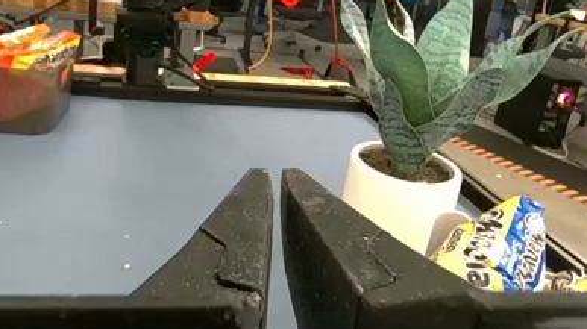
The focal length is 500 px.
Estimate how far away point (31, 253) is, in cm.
38.6
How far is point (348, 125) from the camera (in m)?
0.741
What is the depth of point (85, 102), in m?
0.707
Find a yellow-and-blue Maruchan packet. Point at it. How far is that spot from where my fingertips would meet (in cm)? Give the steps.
Where the fingertips would meet: at (283, 197), depth ≈ 10.9 cm
Yellow-and-blue Maruchan packet: at (492, 250), depth ≈ 27.1 cm
Forward = object depth - fingertip depth = 27.1 - 10.9 = 16.2 cm
Right of the fingertips ≈ 13.1 cm
Down from the fingertips ≈ 5.8 cm
Total distance = sqrt(forward^2 + right^2 + down^2) = sqrt(16.2^2 + 13.1^2 + 5.8^2) = 21.6 cm
